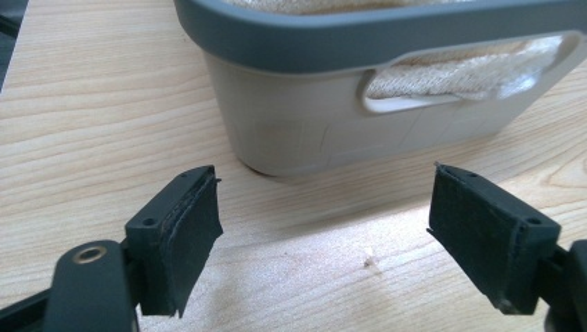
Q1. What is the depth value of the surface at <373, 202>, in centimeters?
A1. 15.1 cm.

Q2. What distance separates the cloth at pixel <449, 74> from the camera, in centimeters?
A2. 10.6 cm.

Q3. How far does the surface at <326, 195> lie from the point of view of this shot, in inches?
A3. 6.0 in.

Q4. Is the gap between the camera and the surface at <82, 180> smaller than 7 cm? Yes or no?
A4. No.

